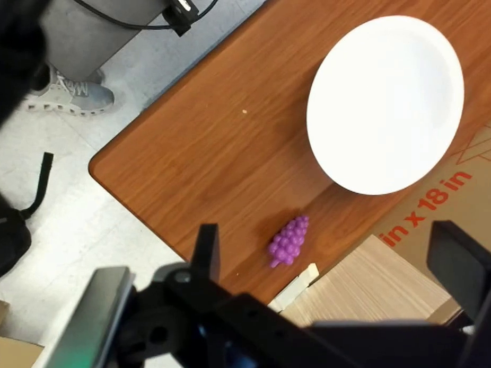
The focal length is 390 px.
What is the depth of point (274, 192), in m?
0.539
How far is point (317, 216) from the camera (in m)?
0.571
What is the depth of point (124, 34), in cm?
44.7
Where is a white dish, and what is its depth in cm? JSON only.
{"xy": [386, 106], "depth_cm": 53.3}
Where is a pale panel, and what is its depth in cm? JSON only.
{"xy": [370, 285], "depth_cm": 54.1}
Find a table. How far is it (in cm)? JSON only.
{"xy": [217, 148], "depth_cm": 49.7}
